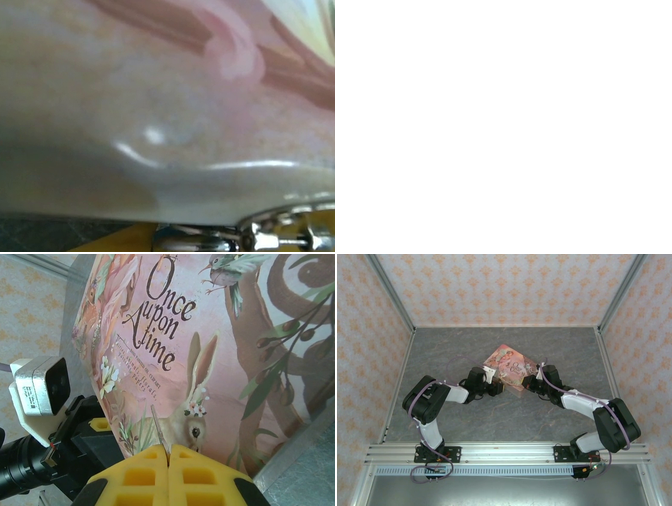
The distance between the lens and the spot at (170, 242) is seven centimetres.
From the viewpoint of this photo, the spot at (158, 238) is seven centimetres away.
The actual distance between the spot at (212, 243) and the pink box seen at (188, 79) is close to three centimetres.
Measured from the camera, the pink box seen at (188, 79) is five centimetres away.
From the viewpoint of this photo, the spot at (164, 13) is five centimetres away.
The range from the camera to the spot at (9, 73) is four centimetres.
